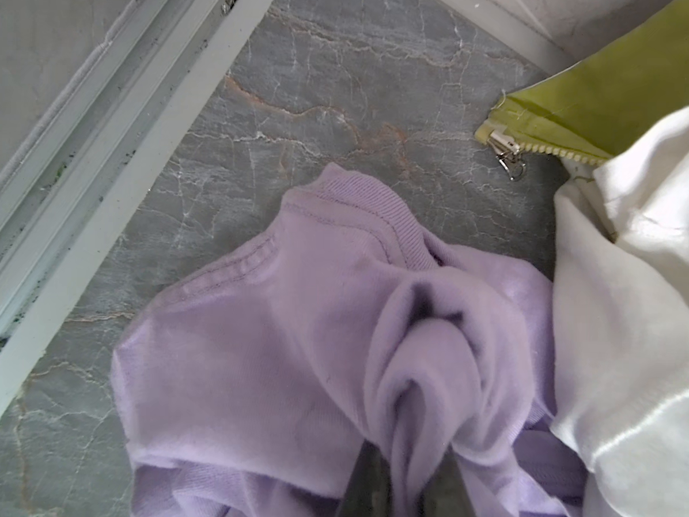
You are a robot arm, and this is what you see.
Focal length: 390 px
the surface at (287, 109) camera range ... 7 inches.
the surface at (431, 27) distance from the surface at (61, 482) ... 10 inches.
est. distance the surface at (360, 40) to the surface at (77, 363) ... 7 inches.
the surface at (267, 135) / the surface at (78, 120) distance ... 5 inches.
